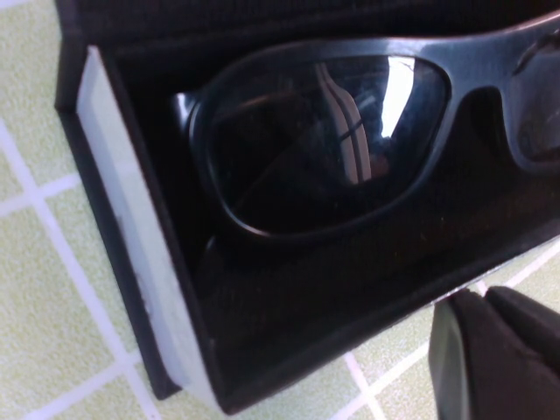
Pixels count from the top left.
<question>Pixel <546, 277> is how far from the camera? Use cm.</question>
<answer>15.3</answer>
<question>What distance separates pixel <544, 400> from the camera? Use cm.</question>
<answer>7.0</answer>
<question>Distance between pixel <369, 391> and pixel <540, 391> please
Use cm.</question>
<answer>5.5</answer>
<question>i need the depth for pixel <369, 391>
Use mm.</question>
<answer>123</answer>
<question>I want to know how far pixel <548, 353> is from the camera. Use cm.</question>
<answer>8.4</answer>
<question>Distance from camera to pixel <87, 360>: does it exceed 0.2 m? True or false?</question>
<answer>false</answer>
